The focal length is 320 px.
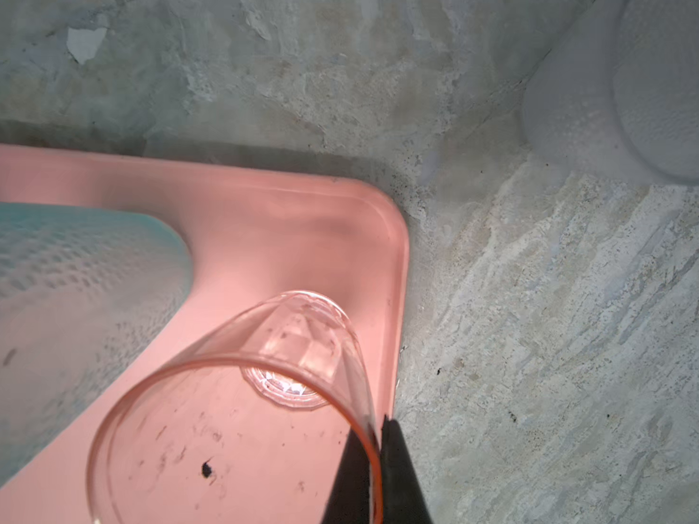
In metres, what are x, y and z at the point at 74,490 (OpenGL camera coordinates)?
(-0.170, -0.132, -0.213)

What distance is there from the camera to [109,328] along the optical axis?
11.3cm

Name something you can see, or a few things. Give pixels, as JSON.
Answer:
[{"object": "upturned frosted glass", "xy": [695, 81]}, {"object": "short reddish glass", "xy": [226, 417]}]

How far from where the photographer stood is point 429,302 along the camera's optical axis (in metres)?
0.191

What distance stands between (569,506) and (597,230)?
18.6cm

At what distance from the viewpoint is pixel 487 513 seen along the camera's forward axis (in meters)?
0.223

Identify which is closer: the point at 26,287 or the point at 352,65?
the point at 26,287

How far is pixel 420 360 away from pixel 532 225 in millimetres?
101

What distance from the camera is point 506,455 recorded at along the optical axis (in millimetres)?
214

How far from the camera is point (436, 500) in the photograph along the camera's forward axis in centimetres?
22.1

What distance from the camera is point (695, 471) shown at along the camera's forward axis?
0.219 m

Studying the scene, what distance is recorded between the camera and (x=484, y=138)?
172 millimetres

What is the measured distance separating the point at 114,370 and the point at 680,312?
12.03 inches

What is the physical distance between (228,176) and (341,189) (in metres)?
0.060

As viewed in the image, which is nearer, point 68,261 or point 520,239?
point 68,261

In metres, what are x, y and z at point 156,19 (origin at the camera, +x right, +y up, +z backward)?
(-0.093, 0.110, -0.160)

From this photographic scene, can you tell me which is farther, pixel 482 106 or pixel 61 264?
pixel 482 106

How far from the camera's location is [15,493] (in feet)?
0.697
